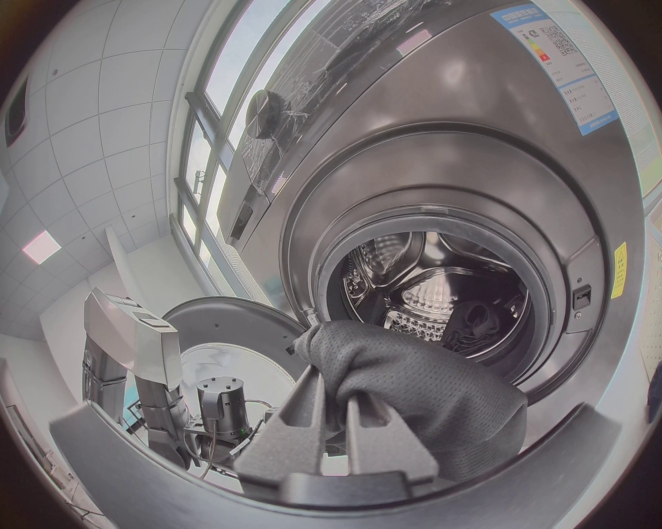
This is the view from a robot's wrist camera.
washing machine visible? -> yes
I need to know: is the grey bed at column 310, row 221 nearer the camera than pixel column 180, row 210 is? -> not in view
what is distance of the round door to the camera
I need it in cm. Number only. -> 28.9
